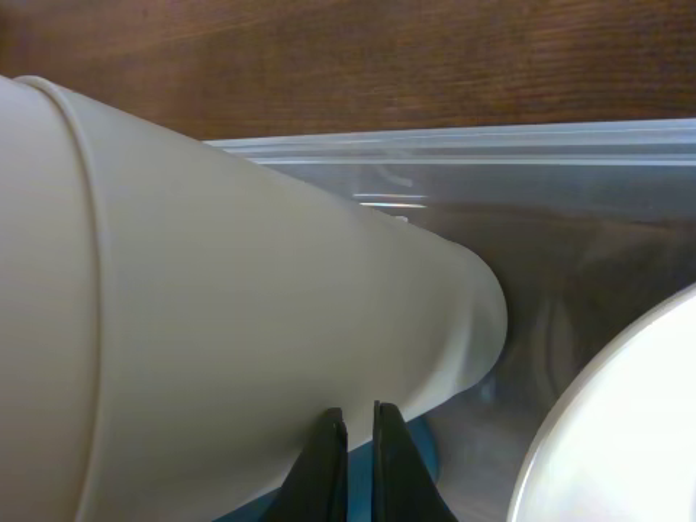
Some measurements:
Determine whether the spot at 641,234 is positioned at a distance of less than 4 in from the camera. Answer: No
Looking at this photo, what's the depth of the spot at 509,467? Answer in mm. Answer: 200
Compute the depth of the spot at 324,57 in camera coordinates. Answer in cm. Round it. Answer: 25
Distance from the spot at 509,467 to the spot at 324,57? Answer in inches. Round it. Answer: 9
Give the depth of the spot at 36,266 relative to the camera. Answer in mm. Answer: 59
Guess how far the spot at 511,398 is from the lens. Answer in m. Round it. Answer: 0.20
